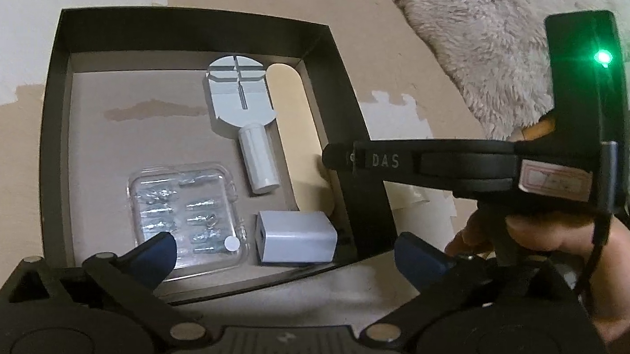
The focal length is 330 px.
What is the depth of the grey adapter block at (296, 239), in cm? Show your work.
Actual size ≈ 3.6 cm
Opposite edges: (296, 211), (296, 265)
Size in pixels = 265 - 211 = 54 px
Depth = focal length * actual size / size in pixels = 330 * 3.6 / 54 = 22.0 cm
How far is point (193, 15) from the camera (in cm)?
20.7
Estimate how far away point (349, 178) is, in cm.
24.1
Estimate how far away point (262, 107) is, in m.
0.258
